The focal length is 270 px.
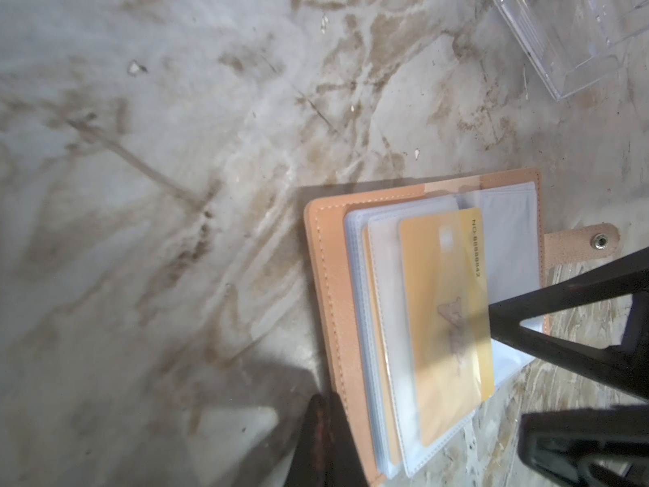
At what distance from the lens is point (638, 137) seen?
11.34 inches

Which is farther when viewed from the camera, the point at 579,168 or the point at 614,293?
the point at 579,168

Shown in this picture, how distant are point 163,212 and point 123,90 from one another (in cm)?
2.9

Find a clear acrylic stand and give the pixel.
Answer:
(581,42)

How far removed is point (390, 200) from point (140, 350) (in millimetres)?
89

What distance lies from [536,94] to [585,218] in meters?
0.11

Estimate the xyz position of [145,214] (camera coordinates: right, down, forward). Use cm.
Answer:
(-4.6, -0.7, 7.1)

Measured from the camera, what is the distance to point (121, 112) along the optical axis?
0.07 meters

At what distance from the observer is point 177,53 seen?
0.247 ft

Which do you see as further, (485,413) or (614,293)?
(485,413)

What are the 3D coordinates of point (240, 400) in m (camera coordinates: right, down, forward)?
(-0.026, 0.045, 0.082)

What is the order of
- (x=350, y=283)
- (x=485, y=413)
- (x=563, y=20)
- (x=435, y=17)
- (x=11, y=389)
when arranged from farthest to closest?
(x=563, y=20), (x=485, y=413), (x=435, y=17), (x=350, y=283), (x=11, y=389)

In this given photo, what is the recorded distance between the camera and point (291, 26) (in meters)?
0.09

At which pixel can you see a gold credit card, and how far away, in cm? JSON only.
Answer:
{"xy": [441, 303], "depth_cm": 10.5}

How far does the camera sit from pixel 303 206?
0.307 feet

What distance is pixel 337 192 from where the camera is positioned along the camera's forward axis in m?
0.10

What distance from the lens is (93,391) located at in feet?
0.21

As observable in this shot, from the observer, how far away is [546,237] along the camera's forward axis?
16.4cm

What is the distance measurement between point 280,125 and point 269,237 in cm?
3.4
